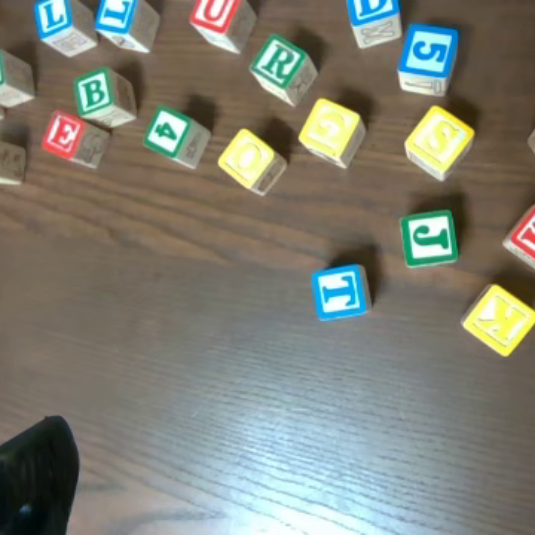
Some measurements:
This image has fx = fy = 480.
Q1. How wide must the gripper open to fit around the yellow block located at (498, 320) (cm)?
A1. about 3.1 cm

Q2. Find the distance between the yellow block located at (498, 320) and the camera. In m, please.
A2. about 0.270 m

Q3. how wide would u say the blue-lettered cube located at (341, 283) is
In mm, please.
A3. about 34 mm

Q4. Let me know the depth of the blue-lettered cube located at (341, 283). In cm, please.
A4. about 29.4 cm

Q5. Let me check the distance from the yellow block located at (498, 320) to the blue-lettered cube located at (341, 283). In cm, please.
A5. about 9.2 cm

